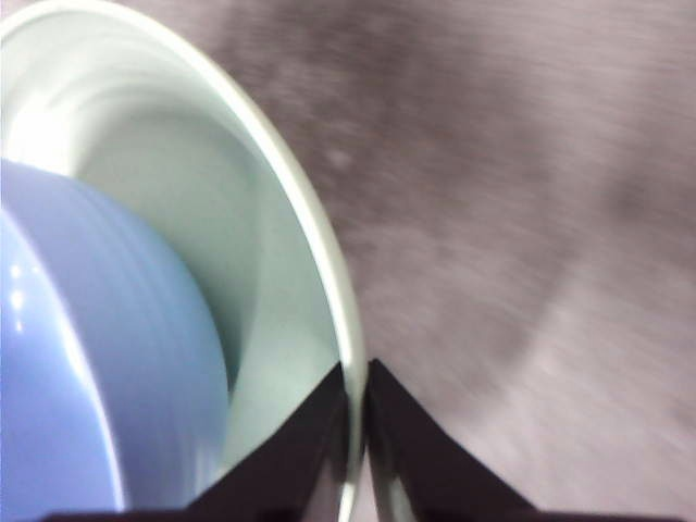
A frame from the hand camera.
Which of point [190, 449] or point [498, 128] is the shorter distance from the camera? Point [190, 449].
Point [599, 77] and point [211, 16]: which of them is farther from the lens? Point [211, 16].
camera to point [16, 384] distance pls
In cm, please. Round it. Around 16 centimeters.
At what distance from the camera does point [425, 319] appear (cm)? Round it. Around 18 centimeters.
